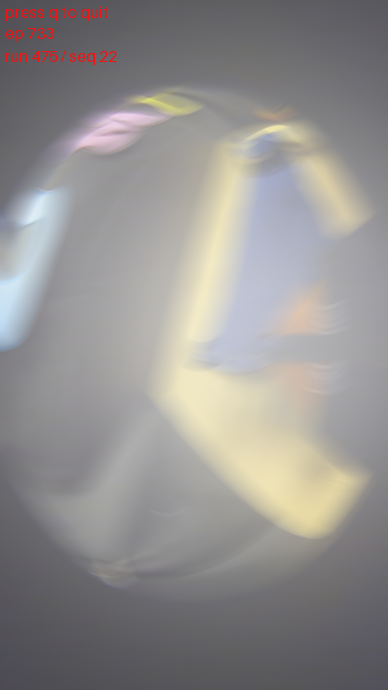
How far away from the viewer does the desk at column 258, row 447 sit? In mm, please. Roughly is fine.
roughly 184 millimeters
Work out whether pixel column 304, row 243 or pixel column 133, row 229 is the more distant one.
pixel column 133, row 229
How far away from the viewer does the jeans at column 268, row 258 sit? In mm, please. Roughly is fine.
roughly 218 millimeters
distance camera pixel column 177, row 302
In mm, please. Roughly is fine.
roughly 368 millimeters
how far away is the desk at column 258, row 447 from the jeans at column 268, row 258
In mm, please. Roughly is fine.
roughly 266 millimeters
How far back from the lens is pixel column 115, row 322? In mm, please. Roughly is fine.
roughly 252 millimeters
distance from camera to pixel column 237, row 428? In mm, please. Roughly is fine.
roughly 218 millimeters
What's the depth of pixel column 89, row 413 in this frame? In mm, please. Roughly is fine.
roughly 220 millimeters
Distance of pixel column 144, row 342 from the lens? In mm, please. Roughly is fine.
roughly 312 millimeters
